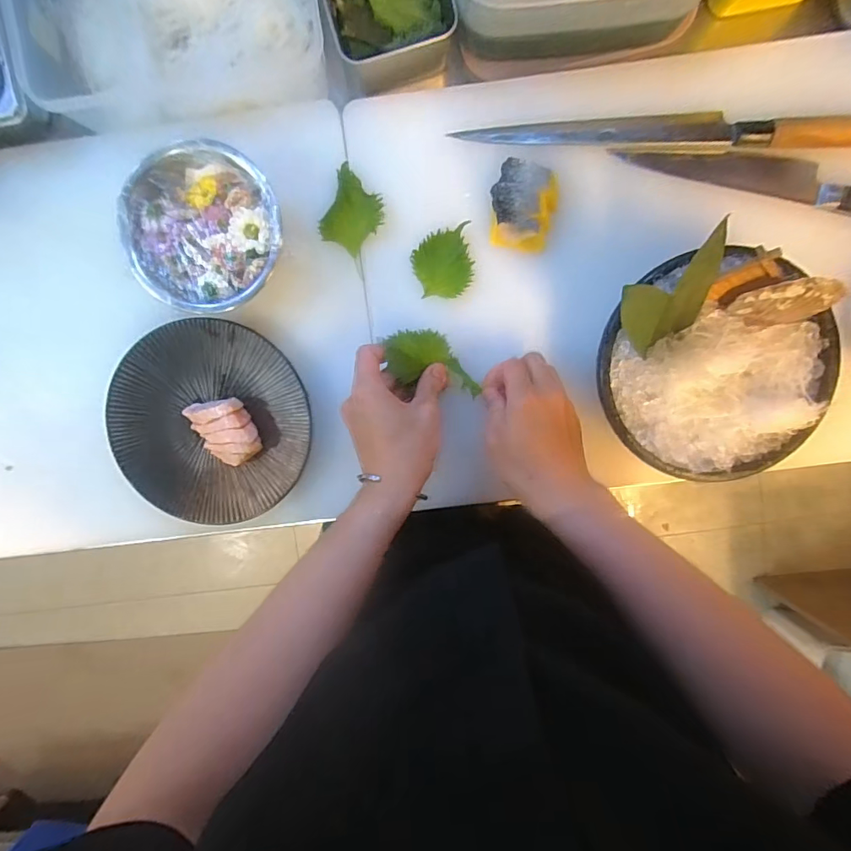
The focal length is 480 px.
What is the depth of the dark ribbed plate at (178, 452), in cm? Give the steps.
Opposite edges: (207, 317), (207, 526)
Physical span ≈ 20.6 cm
Apparent span = 526 - 317 = 209 px
Distance from the camera = focal length × physical span / apparent span = 480 × 20.6 / 209 = 47.3 cm
